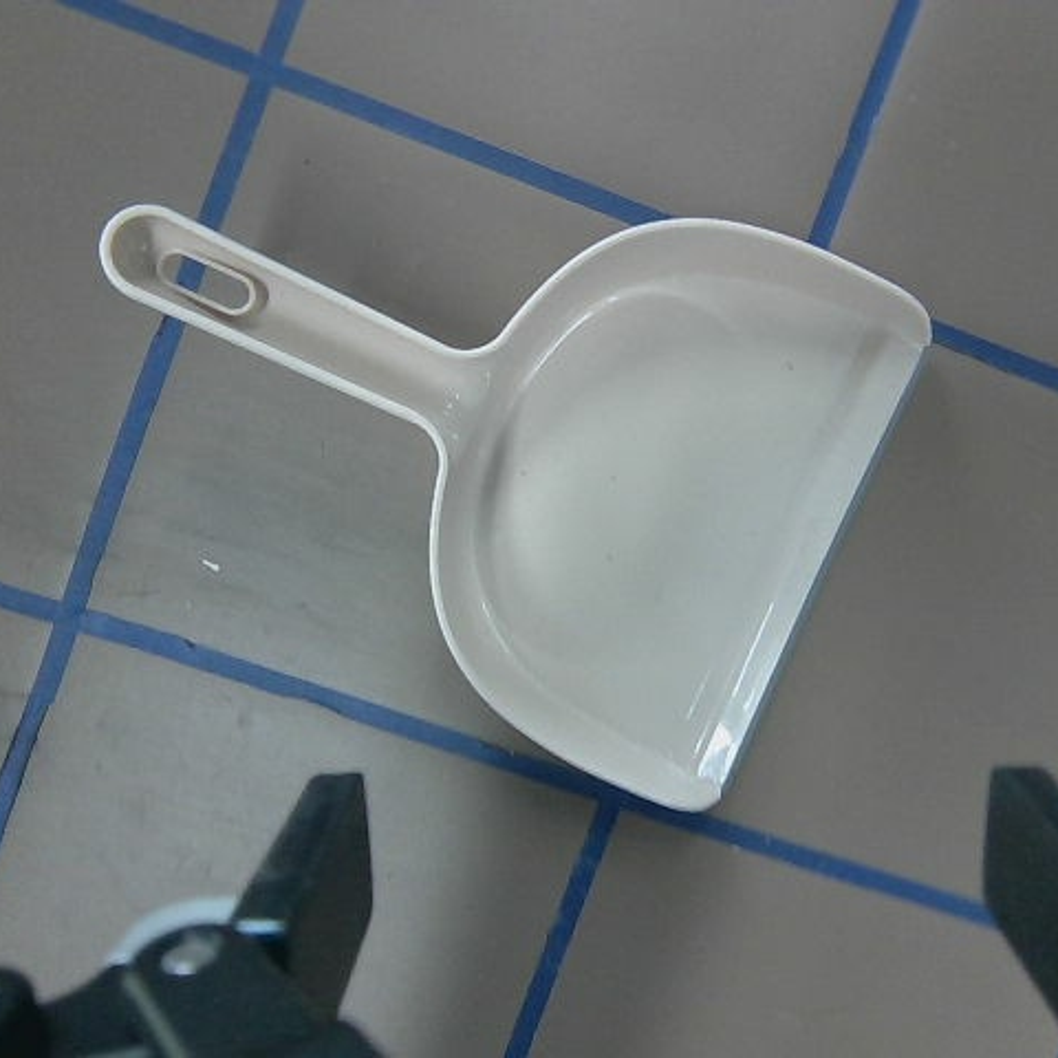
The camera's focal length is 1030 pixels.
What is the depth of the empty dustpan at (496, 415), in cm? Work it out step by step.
True span ≈ 31.0 cm
Edges: (101, 234), (822, 565)
Span in the image = √((822 - 101)² + (565 - 234)²) = 793 px
Depth = focal length · true span / span in the image = 1030 · 31.0 / 793 = 40.3 cm
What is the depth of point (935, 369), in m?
0.444
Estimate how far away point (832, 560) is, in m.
0.445
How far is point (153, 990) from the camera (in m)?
0.090
